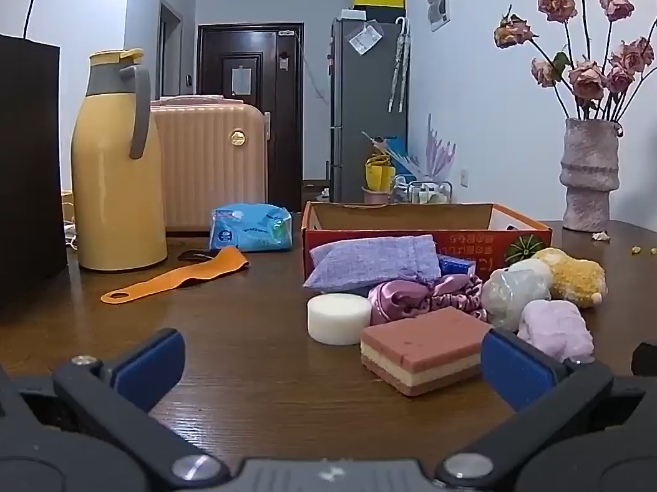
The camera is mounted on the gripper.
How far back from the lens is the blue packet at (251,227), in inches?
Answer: 28.7 inches.
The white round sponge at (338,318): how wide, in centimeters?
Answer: 5.7 centimeters.
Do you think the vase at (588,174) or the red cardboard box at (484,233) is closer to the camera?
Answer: The red cardboard box.
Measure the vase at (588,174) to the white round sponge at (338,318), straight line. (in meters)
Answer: 0.719 meters.
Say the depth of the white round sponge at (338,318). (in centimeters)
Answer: 40.8 centimeters.
